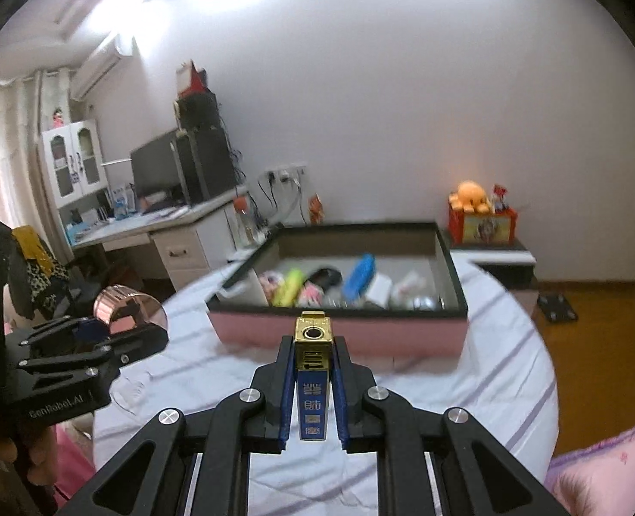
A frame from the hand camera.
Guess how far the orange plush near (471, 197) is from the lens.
39.6 inches.

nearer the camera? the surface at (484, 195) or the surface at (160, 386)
The surface at (160, 386).

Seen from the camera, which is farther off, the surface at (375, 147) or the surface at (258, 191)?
The surface at (258, 191).

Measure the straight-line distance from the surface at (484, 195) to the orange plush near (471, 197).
2.9 inches.

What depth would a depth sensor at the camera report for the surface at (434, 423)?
2.4 inches.

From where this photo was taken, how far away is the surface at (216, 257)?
46.4 inches.

